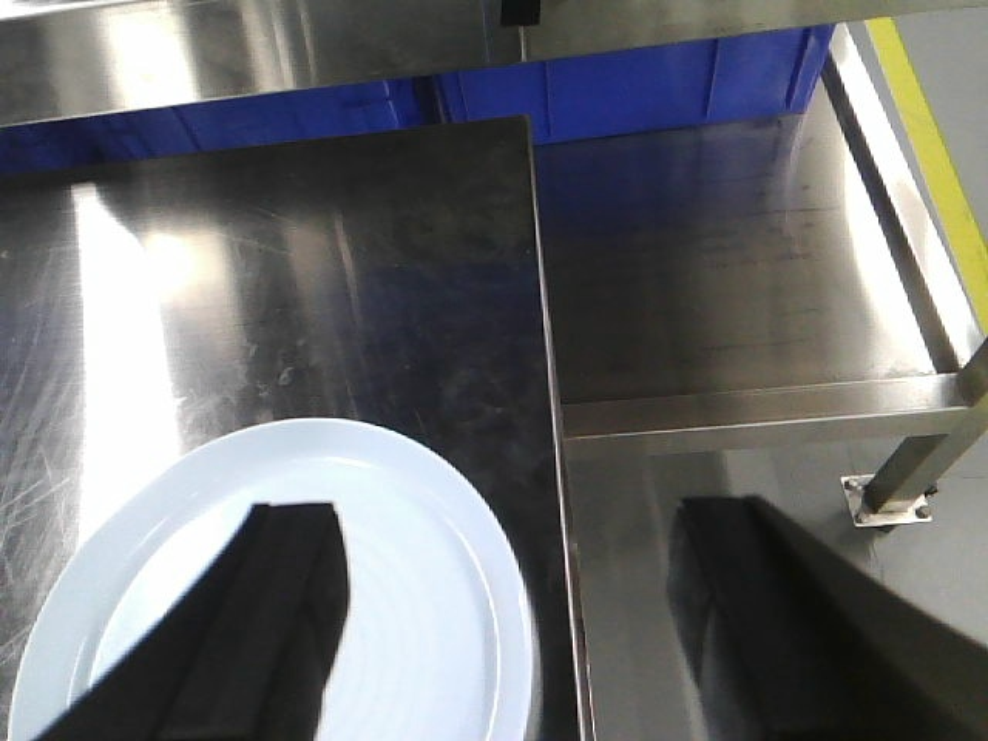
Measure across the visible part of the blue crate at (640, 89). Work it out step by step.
Physical span ≈ 45.9 cm
Edges: (443, 114), (821, 67)
Apparent span = sqrt((821 - 443)^2 + (114 - 67)^2) = 381 px
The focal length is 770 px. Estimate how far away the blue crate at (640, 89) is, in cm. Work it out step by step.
Distance = focal length * physical span / apparent span = 770 * 45.9 / 381 = 92.8 cm
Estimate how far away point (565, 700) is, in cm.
26.9
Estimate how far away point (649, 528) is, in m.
1.099
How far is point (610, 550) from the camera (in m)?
1.091
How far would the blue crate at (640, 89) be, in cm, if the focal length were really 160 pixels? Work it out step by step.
Distance = focal length * physical span / apparent span = 160 * 45.9 / 381 = 19.3 cm
